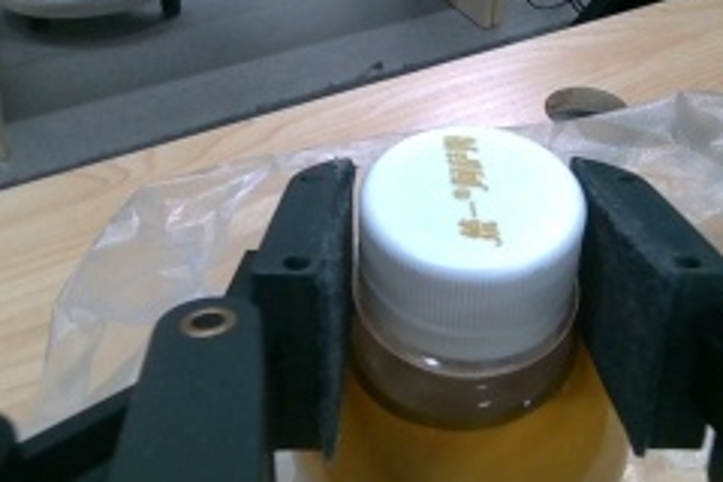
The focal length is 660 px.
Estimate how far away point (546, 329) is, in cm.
8.4
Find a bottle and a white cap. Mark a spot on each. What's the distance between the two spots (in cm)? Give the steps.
Bottle: at (483, 441), depth ≈ 8.4 cm
White cap: at (474, 206), depth ≈ 8.6 cm
Gap across the image ≈ 3.0 cm
Depth gap = 8.6 - 8.4 = 0.2 cm
Total distance = √(gap across the image² + depth gap²) = √(3.0² + 0.2²) = 3.0 cm
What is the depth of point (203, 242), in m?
0.199
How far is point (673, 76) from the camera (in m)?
0.412
